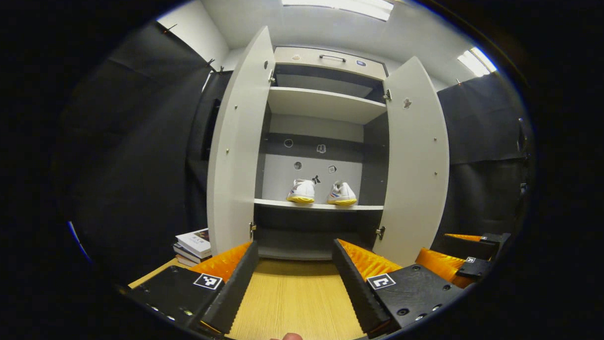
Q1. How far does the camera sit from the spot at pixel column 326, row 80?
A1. ~63.5 cm

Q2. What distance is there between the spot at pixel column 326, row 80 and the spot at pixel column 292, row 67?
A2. ~17.6 cm

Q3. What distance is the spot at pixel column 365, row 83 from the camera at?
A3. ~59.3 cm

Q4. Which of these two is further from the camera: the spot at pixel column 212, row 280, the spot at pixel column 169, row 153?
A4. the spot at pixel column 169, row 153

